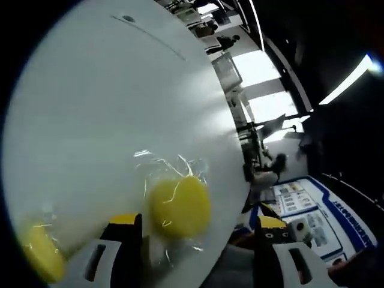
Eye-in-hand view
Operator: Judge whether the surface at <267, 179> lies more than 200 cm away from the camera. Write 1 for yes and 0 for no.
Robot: 0
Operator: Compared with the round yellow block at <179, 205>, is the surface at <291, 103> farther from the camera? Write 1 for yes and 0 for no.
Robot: 1
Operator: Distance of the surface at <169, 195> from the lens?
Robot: 12.2 cm
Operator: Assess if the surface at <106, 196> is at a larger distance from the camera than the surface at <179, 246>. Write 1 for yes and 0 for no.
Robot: 0
